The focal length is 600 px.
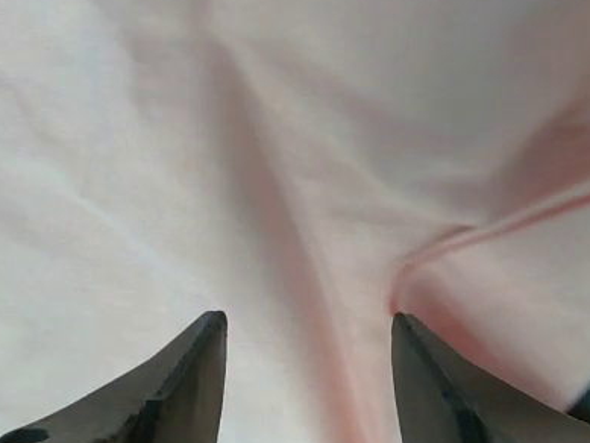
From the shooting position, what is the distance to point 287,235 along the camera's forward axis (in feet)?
0.646

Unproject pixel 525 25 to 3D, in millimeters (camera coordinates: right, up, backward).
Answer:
(61, 51, -156)

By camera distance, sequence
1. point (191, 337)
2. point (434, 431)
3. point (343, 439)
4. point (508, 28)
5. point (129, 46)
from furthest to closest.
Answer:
point (343, 439), point (129, 46), point (508, 28), point (191, 337), point (434, 431)

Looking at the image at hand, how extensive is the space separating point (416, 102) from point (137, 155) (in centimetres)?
9.5

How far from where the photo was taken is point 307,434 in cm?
22.3

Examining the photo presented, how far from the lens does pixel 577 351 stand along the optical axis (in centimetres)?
18.1

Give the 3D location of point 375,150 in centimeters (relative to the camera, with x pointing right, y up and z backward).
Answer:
(2.4, 2.1, -17.9)

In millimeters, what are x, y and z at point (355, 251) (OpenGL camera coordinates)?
(20, -10, -192)

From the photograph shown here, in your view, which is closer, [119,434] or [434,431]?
[119,434]

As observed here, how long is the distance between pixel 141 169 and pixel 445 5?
110mm

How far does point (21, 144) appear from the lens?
8.50 inches

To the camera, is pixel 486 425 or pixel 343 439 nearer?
pixel 486 425

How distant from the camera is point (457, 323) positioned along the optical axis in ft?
0.622

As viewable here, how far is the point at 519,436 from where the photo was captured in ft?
0.237

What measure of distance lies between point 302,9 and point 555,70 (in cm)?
7.1

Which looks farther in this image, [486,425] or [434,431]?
[434,431]

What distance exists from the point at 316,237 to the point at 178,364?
9.4 centimetres

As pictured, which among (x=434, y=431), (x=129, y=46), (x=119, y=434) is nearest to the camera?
(x=119, y=434)

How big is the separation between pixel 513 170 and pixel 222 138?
0.294 feet

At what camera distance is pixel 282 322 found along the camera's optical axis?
20.9 centimetres

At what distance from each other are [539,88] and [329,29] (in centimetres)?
6.0

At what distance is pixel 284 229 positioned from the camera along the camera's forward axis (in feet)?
0.645

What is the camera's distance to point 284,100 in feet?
0.597
